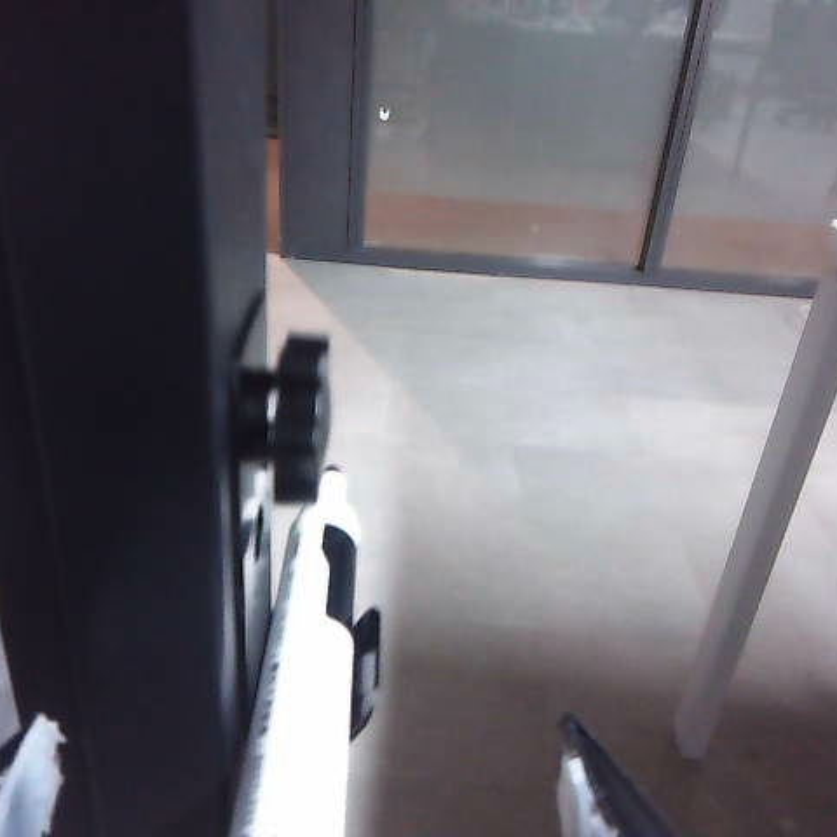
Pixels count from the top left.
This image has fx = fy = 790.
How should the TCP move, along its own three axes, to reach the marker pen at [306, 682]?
left by 0.6 centimetres; down by 3.5 centimetres; forward by 3.5 centimetres
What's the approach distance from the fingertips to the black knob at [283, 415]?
3.5 centimetres
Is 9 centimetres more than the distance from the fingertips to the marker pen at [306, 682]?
yep
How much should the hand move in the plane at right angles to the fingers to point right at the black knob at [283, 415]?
left by 0.6 centimetres; up by 2.2 centimetres
